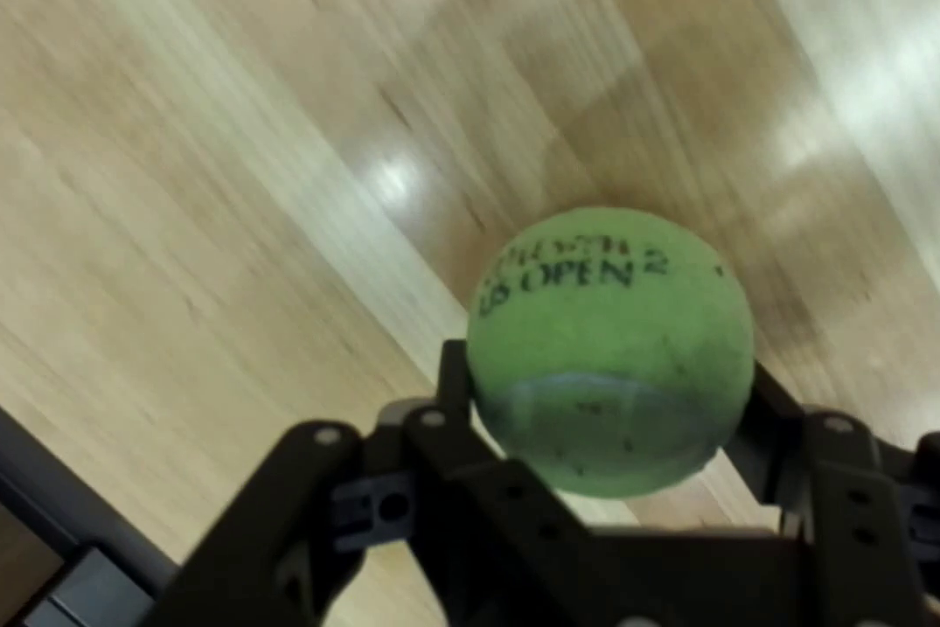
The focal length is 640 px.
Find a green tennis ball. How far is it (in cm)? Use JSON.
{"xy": [611, 330], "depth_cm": 11.7}
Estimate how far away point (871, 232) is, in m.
0.16
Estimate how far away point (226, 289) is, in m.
0.21
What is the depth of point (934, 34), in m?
0.14
